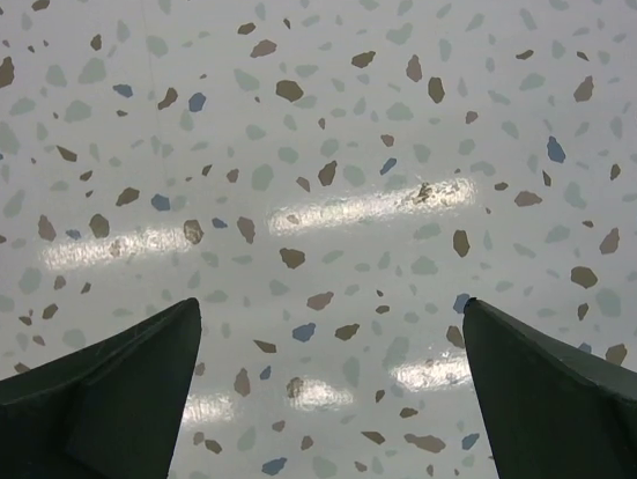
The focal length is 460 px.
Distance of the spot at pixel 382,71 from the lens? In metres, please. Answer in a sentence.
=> The spot at pixel 382,71 appears at a camera distance of 0.353 m.
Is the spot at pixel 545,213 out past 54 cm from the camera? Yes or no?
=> No
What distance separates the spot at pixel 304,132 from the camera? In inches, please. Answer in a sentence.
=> The distance from the camera to the spot at pixel 304,132 is 13.8 in.
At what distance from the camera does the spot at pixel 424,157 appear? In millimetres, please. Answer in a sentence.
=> The depth of the spot at pixel 424,157 is 348 mm.
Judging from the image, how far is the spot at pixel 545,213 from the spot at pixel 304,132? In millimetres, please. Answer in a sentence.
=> Measured in 3D, the distance from the spot at pixel 545,213 to the spot at pixel 304,132 is 194 mm.
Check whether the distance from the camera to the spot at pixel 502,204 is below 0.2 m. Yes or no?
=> No
